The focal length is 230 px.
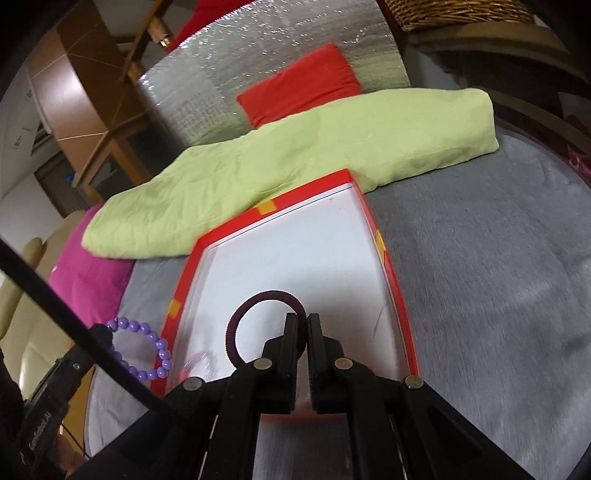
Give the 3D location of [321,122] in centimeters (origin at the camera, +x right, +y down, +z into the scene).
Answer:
(3.5, -22.6, 32.2)

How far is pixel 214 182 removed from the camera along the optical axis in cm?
34.8

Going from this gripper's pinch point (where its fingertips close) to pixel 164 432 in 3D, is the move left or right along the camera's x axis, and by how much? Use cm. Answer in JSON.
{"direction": "left", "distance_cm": 4.2}

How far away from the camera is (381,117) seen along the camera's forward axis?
0.260 m

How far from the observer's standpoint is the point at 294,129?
1.085 ft

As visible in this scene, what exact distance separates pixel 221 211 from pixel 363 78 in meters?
0.705

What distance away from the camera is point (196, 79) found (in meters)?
0.604

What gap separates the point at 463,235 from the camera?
0.183 meters

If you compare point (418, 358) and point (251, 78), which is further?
point (251, 78)

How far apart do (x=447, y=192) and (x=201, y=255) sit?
372 mm

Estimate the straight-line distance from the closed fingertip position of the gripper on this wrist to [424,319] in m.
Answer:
0.100

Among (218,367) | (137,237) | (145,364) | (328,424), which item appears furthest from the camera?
(137,237)

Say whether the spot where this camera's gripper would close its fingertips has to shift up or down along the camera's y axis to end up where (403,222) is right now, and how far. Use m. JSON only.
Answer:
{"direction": "up", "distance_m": 0.078}

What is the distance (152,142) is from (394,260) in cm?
105.6

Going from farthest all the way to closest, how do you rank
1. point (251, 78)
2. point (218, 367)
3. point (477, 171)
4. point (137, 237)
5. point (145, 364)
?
1. point (251, 78)
2. point (137, 237)
3. point (145, 364)
4. point (477, 171)
5. point (218, 367)

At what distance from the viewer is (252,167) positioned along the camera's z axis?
32.4 centimetres

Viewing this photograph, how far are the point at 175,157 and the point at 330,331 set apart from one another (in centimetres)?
104.9

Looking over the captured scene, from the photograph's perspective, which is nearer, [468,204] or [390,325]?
[390,325]

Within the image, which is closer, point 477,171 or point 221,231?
point 477,171

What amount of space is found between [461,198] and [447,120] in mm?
112

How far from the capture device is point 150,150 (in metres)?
0.743

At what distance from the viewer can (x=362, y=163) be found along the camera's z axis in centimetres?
26.7

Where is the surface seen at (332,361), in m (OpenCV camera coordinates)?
(0.013, 0.041, 0.084)

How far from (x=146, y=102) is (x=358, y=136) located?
982mm

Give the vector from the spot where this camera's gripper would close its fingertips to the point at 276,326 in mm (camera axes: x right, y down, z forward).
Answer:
(-23, 25, 76)

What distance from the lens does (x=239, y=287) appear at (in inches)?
10.36

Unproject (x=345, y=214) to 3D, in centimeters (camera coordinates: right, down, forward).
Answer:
(5.3, -5.4, 25.9)
